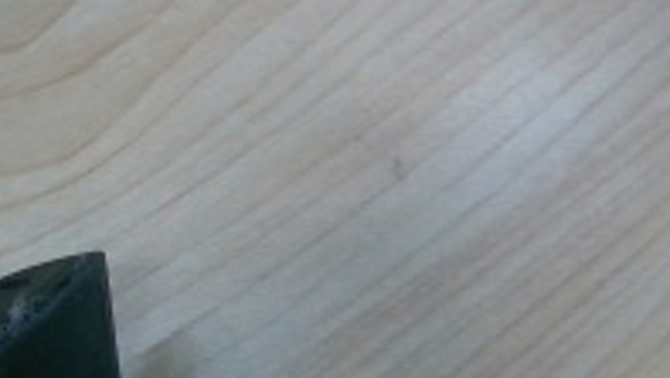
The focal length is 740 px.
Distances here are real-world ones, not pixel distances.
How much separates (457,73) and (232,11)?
0.040 metres

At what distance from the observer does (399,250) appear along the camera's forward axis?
4.13 inches

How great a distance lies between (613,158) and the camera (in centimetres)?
11.0

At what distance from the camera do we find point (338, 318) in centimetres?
10.0

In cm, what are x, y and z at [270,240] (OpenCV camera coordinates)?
(-0.9, 0.8, 10.7)

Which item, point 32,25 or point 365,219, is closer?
point 365,219

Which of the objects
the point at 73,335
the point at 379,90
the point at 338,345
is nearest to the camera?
the point at 73,335

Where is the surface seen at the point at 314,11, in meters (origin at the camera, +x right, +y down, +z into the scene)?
(-0.003, -0.030, 0.129)

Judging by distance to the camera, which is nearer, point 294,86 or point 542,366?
point 542,366

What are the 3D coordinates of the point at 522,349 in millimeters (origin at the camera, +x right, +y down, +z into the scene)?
(25, 21, 96)

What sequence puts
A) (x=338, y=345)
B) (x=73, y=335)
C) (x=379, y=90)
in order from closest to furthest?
(x=73, y=335) → (x=338, y=345) → (x=379, y=90)

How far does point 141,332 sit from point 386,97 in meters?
0.051

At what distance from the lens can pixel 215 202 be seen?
11.1 centimetres

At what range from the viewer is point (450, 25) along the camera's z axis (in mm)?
125

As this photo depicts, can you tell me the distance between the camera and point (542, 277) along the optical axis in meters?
0.101

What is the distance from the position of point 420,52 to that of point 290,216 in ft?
0.118

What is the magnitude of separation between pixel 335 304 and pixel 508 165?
0.112ft

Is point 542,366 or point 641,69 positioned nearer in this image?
point 542,366

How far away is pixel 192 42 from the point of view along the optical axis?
127 mm

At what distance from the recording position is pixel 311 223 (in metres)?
0.108

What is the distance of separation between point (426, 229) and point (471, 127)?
0.76 inches

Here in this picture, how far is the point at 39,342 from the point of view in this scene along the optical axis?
0.073m

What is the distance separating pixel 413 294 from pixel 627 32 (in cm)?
6.0
